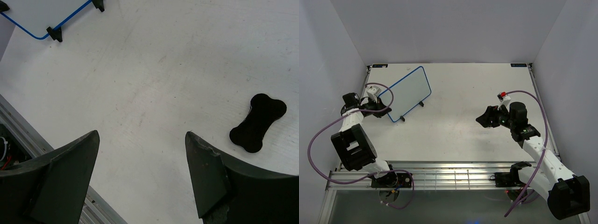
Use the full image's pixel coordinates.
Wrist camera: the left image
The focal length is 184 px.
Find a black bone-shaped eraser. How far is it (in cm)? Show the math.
Pixel: (258, 122)
Edge pixels: (242, 146), (273, 99)
Size in the image = sqrt((273 - 242)^2 + (146 - 99)^2) = 56 px
Actual size ≈ 6.8 cm
Distance = focal length * actual size / size in the image = 184 * 6.8 / 56 = 22.3 cm
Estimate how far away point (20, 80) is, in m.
0.548
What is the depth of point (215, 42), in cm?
28.3
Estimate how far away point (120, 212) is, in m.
0.311
